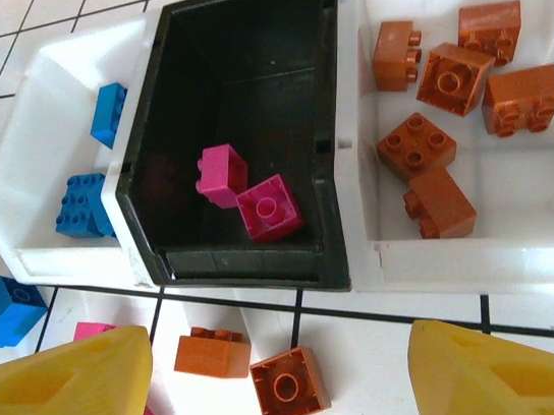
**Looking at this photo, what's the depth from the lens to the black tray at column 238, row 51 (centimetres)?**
Around 28.6 centimetres.

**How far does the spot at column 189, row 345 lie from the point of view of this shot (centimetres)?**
Close to 22.3 centimetres.

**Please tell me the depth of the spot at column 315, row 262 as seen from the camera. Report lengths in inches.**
Maybe 8.0 inches.

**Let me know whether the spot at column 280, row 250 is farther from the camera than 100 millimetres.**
Yes

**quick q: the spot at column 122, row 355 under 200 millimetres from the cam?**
Yes

